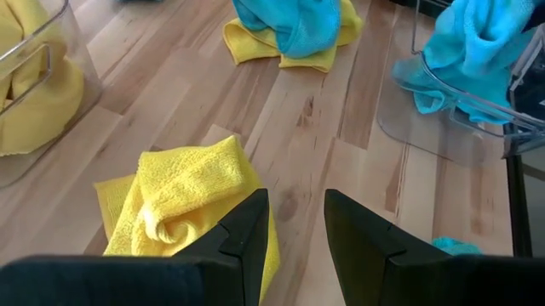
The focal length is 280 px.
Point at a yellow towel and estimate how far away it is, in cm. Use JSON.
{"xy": [163, 204], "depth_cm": 20.6}
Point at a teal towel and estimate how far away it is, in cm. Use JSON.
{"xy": [303, 20], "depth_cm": 32.5}
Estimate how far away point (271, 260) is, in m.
0.23
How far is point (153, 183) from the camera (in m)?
0.23
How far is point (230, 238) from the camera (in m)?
0.07
